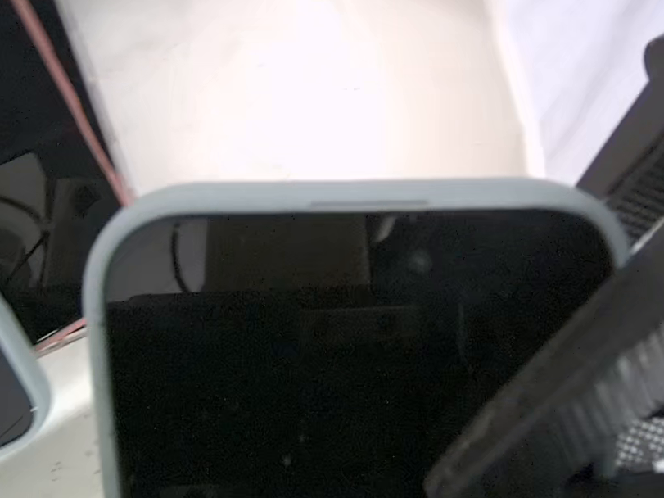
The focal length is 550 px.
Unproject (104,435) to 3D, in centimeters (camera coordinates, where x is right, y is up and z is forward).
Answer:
(-3.6, -2.7, 8.5)

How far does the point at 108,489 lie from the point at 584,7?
1.241ft

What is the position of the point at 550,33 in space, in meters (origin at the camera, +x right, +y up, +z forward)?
(0.132, 0.123, 0.341)

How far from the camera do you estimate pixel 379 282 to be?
8.2 cm

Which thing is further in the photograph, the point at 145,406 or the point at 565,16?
the point at 565,16

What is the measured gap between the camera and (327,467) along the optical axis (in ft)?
0.290

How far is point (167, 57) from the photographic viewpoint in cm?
22.3

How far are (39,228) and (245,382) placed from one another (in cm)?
14.0

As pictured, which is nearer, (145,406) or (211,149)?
(145,406)

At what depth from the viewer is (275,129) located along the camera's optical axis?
0.818 ft

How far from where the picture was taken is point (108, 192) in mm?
197

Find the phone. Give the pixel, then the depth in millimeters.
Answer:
[336,408], 86 millimeters

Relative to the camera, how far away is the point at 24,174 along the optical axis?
0.184 m

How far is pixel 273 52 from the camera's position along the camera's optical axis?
24.7 cm

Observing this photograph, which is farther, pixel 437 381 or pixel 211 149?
pixel 211 149

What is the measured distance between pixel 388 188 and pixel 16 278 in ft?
0.528

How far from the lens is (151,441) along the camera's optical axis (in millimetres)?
85

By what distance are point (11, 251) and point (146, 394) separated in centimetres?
13.3
